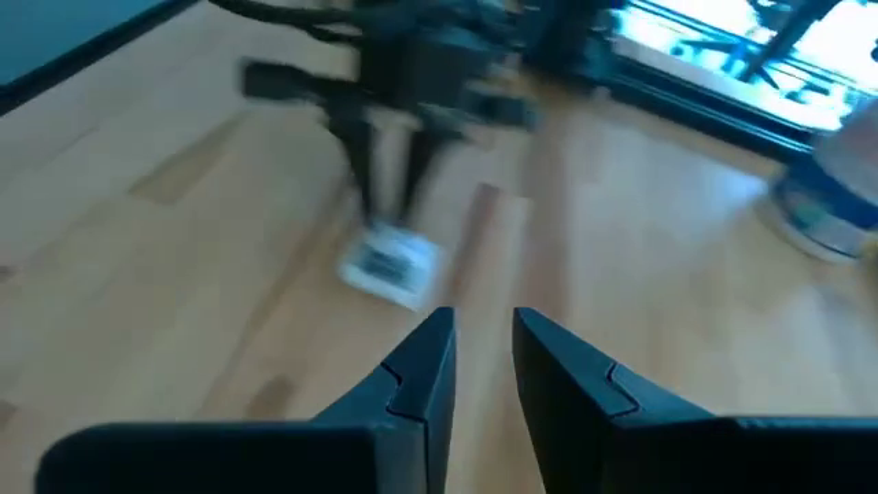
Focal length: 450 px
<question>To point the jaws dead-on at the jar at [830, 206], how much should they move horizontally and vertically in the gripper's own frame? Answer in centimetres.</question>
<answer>right: 32.9cm; down: 4.6cm</answer>
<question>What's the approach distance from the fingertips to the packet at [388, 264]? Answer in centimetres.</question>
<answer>17.6cm</answer>
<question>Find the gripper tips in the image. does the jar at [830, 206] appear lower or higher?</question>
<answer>higher</answer>
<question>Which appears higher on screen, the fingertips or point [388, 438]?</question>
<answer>the fingertips</answer>
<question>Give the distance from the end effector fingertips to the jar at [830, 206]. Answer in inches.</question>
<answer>17.1in</answer>
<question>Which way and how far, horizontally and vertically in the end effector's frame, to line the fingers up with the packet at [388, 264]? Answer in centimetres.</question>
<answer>left: 4.7cm; down: 5.8cm</answer>
